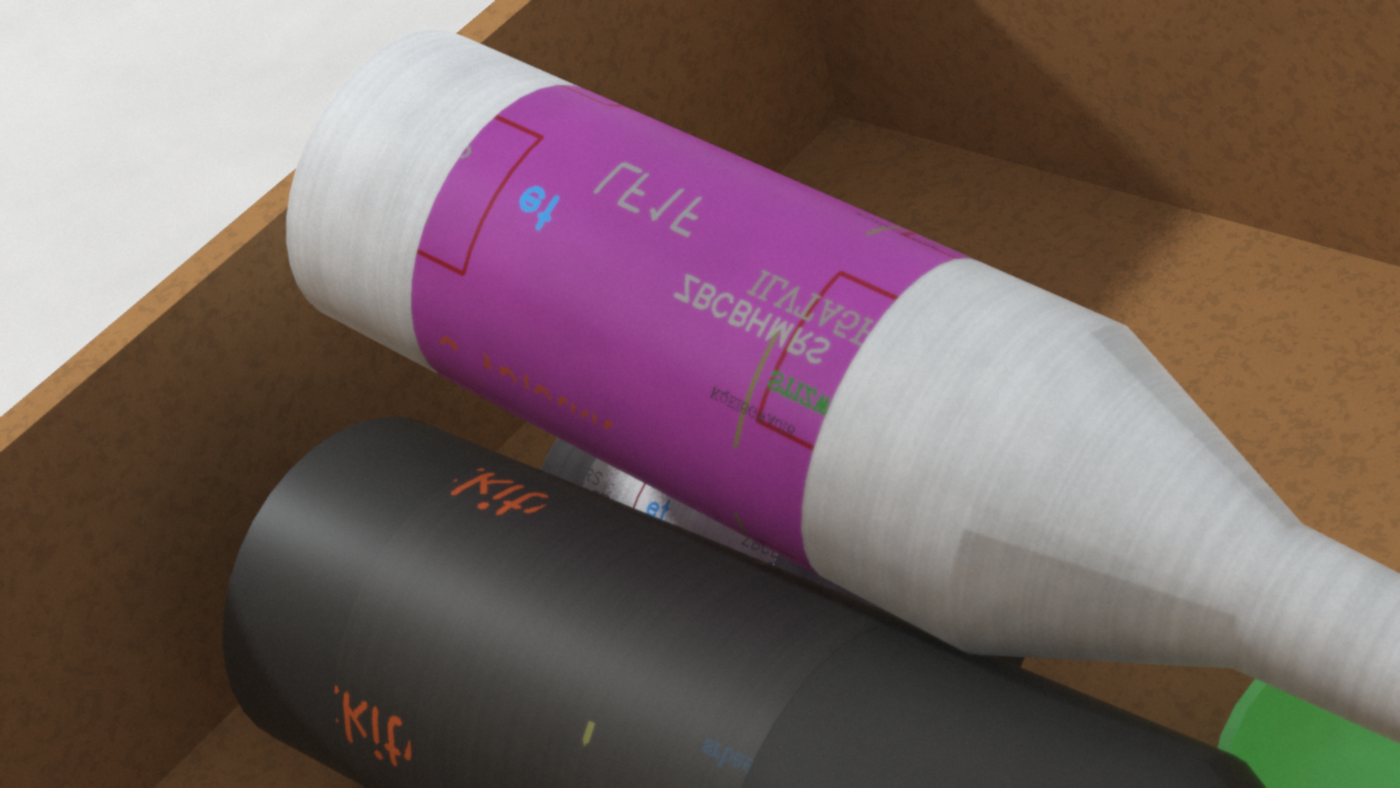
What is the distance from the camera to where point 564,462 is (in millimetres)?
647

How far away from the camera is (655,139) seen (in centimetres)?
54.9

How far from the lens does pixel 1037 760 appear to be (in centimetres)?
47.9

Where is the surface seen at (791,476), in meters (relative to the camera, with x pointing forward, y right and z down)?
(0.505, 0.019, 0.017)

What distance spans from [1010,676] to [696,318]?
0.324 feet

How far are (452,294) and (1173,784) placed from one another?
19.2 cm

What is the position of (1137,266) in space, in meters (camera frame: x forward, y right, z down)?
(0.721, 0.128, -0.037)

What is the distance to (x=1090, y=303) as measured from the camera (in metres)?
0.713

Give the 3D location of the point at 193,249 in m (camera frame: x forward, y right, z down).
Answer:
(0.843, -0.174, -0.050)

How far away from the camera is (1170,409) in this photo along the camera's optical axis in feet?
1.611

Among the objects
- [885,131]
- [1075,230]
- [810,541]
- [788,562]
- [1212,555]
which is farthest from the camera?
[885,131]

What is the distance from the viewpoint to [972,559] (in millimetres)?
485

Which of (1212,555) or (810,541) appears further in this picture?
(810,541)

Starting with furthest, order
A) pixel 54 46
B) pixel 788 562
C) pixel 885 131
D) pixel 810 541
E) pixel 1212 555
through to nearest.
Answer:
pixel 54 46, pixel 885 131, pixel 788 562, pixel 810 541, pixel 1212 555

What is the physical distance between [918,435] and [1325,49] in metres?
0.235

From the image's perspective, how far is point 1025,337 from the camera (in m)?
0.493

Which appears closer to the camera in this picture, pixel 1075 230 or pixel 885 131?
pixel 1075 230

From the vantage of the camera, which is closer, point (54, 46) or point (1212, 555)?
point (1212, 555)

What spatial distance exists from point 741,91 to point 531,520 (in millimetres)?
243

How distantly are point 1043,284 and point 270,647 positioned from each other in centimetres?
26.4

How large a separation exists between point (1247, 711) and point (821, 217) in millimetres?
153

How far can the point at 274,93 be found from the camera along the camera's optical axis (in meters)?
0.907

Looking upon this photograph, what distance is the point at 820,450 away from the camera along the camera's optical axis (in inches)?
19.66
